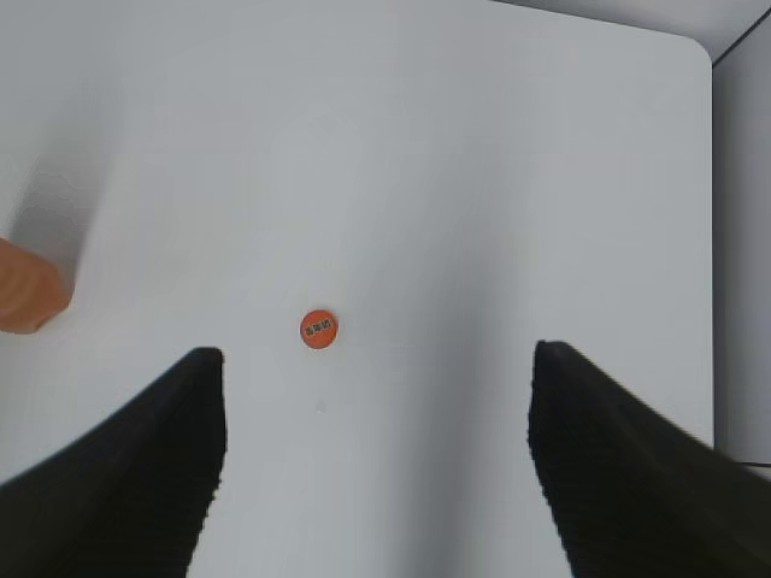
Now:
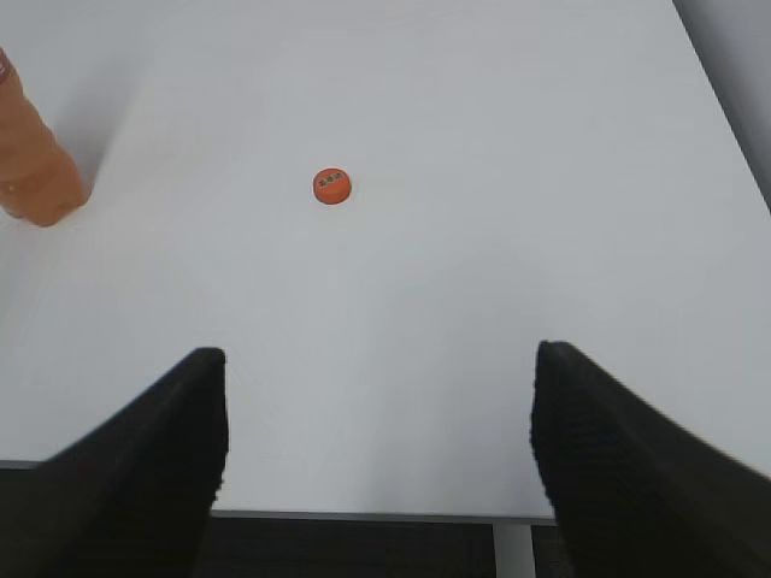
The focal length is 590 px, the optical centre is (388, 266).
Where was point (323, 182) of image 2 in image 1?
[310, 330]
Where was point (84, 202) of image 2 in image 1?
[66, 306]
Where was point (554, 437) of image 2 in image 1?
on the gripper
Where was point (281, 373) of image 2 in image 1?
[252, 540]
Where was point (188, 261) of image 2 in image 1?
hidden
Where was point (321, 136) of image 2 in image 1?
[314, 253]
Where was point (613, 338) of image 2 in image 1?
[542, 544]
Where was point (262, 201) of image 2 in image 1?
[247, 333]
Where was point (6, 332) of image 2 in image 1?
[1, 459]
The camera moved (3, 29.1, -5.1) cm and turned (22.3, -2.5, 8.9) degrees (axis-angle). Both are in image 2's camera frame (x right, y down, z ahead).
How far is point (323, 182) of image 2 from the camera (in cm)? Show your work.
In image 1: (310, 330)
Lens distortion: small
Corrected for the turn = (310, 330) rotated by (-22.3, 2.5, -8.9) degrees = (359, 596)
Shift in y = 596 − 182 = 414 px
Pixels from centre = 596 − 266 = 330 px
Depth = (focal length × move down − pixels from centre × move ahead) / shift = (590 × 29.1 − 330 × (-5.1)) / 414 = (17169 − (-1683)) / 414 = 18852 / 414 = 45.5 cm
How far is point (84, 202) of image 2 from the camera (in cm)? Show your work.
In image 1: (66, 306)
Lens distortion: small
Corrected for the turn = (66, 306) rotated by (-22.3, 2.5, -8.9) degrees = (90, 607)
Shift in y = 607 − 202 = 405 px
Pixels from centre = 607 − 266 = 341 px
Depth = (focal length × move down − pixels from centre × move ahead) / shift = (590 × 29.1 − 341 × (-5.1)) / 405 = (17169 − (-1739.1)) / 405 = 18908.1 / 405 = 46.7 cm
